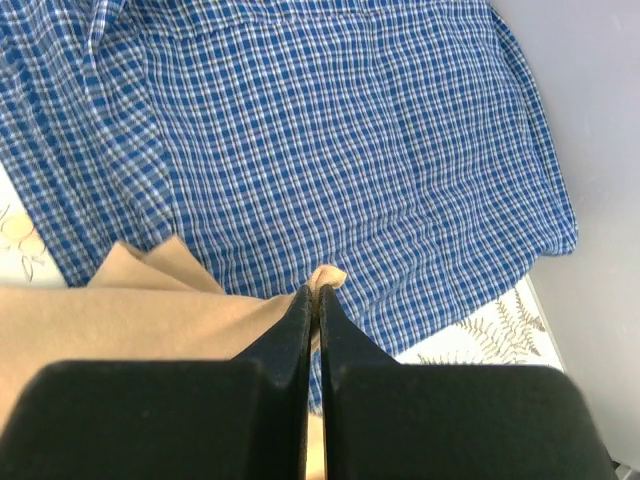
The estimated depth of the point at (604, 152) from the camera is twenty-five centimetres.
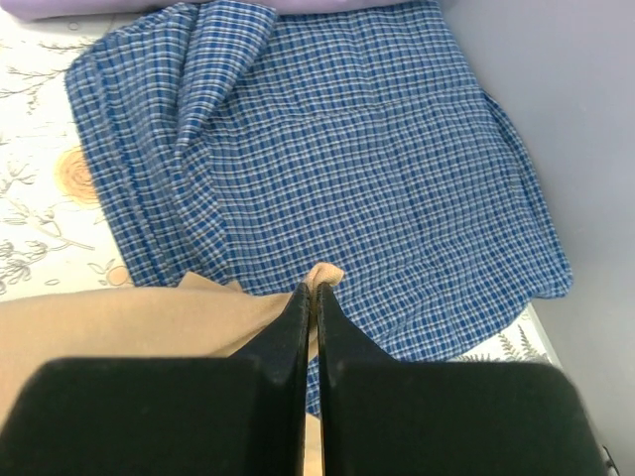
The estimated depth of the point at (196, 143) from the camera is twenty-two centimetres.
